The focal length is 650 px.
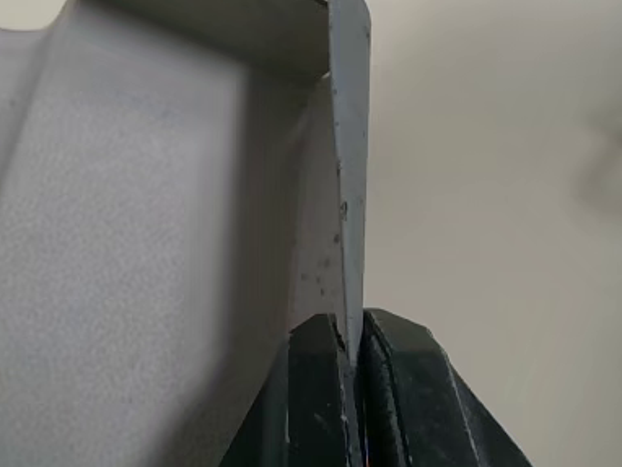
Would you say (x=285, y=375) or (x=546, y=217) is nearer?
(x=285, y=375)

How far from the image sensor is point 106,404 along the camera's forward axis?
9.2cm

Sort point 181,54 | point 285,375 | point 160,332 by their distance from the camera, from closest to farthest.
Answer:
1. point 285,375
2. point 160,332
3. point 181,54

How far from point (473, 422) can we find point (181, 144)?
0.270ft

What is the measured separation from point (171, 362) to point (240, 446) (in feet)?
0.120

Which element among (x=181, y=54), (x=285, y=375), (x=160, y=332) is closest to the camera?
(x=285, y=375)

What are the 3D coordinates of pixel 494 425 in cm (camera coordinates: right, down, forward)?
(2.0, 2.1, 6.8)

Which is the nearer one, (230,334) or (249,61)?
(230,334)

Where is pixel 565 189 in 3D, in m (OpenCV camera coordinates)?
(0.059, -0.010, 0.151)

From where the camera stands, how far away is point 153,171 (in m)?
0.121

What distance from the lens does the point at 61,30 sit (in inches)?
5.15

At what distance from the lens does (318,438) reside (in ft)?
0.211

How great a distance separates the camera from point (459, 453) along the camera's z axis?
6.3 centimetres

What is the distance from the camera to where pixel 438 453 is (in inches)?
2.47

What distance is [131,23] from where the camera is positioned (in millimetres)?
135

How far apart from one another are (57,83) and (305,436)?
9.2 centimetres

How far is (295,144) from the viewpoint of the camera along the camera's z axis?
0.436ft

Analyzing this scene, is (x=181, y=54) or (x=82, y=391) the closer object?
(x=82, y=391)

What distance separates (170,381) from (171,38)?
0.248 feet

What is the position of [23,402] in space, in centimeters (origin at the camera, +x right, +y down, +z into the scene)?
(-4.1, 2.4, 8.9)

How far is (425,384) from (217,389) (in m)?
0.039

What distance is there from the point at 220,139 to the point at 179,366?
0.050 meters

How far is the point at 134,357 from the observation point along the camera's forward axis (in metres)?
0.098
